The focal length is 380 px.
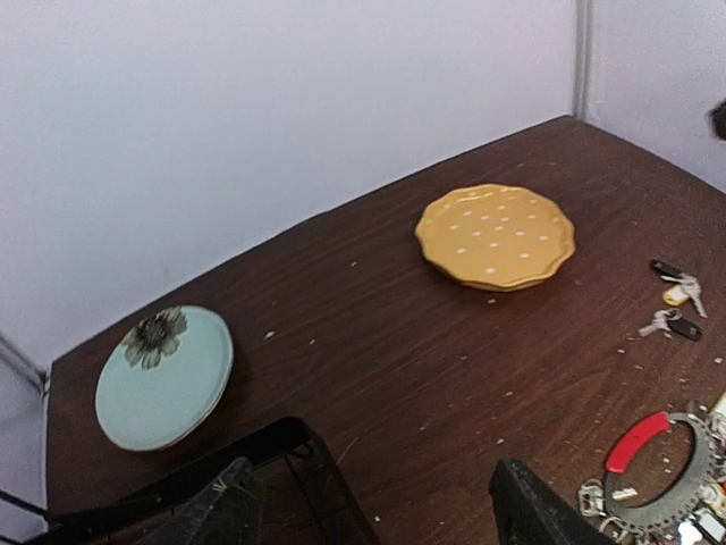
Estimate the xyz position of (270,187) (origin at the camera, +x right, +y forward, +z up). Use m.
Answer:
(-0.147, 0.517, 0.136)

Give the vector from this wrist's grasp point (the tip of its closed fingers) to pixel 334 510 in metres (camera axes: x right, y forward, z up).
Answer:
(-0.033, 0.172, -0.127)

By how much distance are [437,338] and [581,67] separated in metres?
0.703

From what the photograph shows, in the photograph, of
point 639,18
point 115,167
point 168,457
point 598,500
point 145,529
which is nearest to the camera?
point 598,500

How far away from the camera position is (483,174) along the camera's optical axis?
1.913ft

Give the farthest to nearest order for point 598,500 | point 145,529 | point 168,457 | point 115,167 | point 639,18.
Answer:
1. point 639,18
2. point 115,167
3. point 168,457
4. point 145,529
5. point 598,500

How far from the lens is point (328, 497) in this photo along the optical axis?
27.3 cm

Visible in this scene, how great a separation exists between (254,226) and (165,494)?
0.384 m

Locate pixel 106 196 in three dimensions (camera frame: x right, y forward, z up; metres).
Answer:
(-0.346, 0.402, 0.112)

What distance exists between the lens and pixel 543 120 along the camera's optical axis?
702mm

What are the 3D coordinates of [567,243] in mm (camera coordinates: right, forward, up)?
(231, 415, 48)

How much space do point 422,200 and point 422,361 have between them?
0.907 feet

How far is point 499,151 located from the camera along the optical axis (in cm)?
62.7

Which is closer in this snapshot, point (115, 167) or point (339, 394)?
point (339, 394)

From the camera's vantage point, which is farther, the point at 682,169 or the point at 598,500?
the point at 682,169

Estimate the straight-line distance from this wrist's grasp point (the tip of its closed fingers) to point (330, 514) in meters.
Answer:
0.216

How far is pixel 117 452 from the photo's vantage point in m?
0.335

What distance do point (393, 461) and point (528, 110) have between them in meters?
0.684

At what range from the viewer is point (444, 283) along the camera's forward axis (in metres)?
0.434

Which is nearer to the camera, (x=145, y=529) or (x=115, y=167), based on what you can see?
(x=145, y=529)

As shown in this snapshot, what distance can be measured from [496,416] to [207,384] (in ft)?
0.967

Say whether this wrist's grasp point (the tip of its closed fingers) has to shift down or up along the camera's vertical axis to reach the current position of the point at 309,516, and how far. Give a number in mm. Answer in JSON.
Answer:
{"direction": "down", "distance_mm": 133}

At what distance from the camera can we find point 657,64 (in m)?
0.508

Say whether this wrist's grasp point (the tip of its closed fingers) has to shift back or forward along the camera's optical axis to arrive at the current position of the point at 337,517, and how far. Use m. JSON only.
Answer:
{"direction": "forward", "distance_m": 0.168}

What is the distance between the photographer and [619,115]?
653mm

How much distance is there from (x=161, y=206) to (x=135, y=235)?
5.7 centimetres

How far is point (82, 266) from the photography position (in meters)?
0.428
